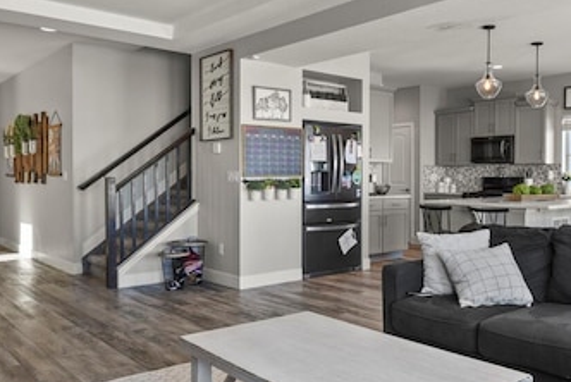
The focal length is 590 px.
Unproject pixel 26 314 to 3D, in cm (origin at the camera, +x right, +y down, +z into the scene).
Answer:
(-215, 104, 530)

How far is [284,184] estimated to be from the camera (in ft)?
21.1

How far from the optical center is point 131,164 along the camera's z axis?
25.2 ft

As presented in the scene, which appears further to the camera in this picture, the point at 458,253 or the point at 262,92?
the point at 262,92

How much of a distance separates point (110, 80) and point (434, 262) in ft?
17.6

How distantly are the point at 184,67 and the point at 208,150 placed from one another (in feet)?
6.18

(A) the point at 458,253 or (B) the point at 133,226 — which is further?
(B) the point at 133,226

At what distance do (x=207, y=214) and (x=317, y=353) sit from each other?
14.7 feet

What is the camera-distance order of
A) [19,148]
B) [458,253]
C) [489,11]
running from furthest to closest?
[19,148] → [489,11] → [458,253]

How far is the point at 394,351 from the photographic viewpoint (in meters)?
2.36

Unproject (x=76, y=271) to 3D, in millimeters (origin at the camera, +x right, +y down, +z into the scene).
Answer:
(-2421, 943, 7324)

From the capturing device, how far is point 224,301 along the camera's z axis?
5570mm

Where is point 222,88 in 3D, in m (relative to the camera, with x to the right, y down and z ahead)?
(-0.64, -1.08, 6.35)

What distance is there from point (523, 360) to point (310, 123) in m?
4.37

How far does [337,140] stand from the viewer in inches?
267

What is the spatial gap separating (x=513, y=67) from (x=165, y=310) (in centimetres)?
558

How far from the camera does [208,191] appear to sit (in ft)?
22.0

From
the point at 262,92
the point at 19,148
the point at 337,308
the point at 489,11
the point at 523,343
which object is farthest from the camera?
the point at 19,148

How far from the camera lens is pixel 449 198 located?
369 inches

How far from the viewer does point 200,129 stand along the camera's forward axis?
6.84 meters

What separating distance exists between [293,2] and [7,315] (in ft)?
11.6

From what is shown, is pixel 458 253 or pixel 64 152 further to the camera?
pixel 64 152

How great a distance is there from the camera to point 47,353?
4.17 m
